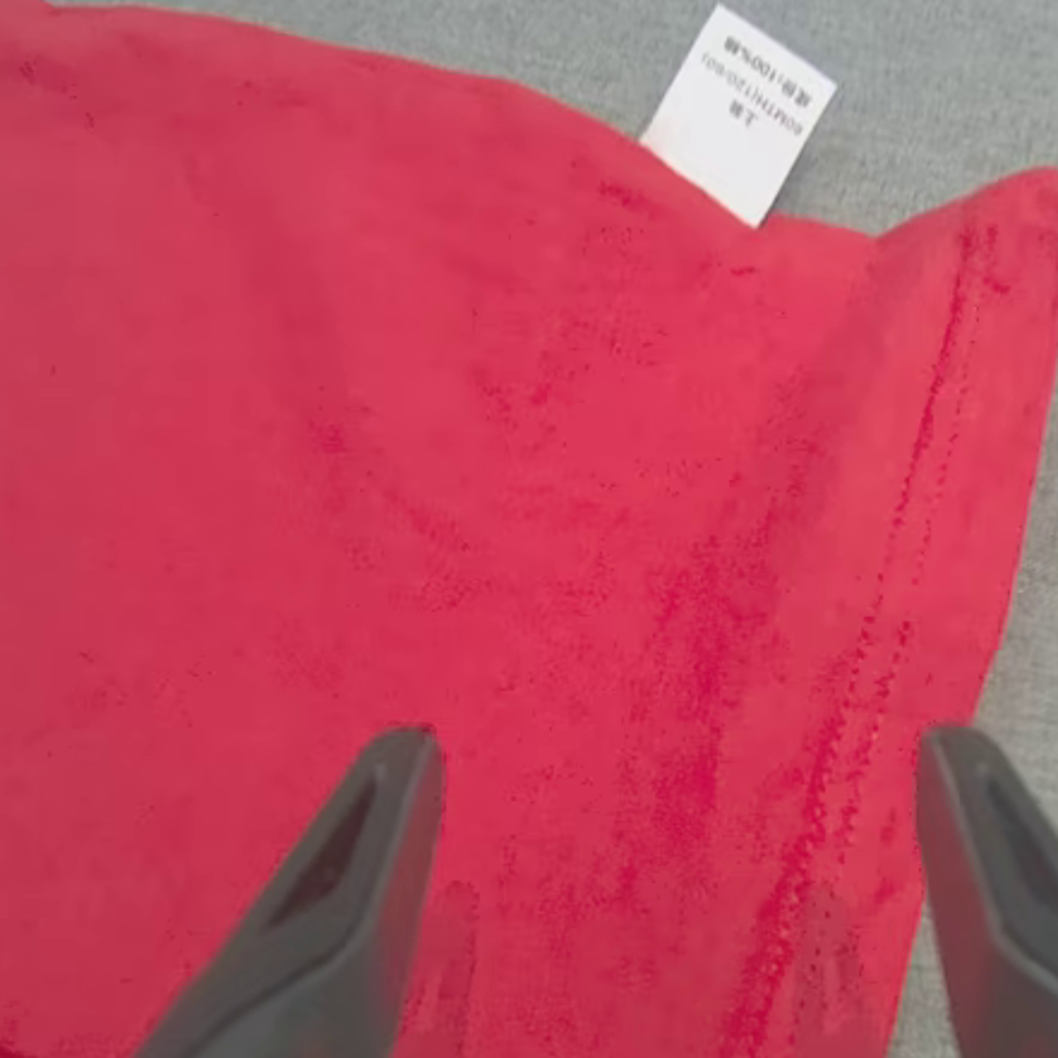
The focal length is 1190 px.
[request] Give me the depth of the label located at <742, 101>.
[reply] Approx. 19.9 cm
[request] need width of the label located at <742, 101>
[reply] Approx. 2.4 cm
